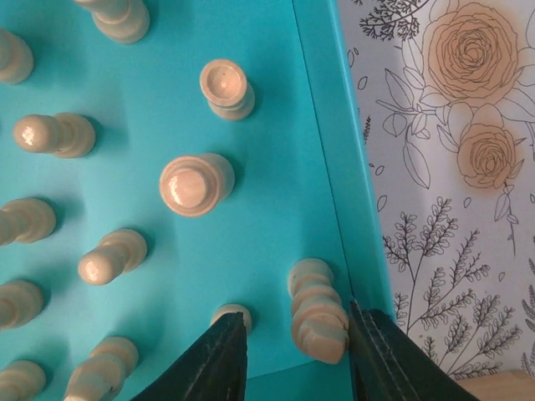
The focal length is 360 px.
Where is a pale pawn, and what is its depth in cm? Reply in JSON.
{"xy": [58, 134], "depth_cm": 10.8}
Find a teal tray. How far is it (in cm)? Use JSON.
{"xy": [295, 213], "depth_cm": 13.8}
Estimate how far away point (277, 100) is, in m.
0.132
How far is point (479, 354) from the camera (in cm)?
15.9
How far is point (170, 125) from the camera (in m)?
0.129
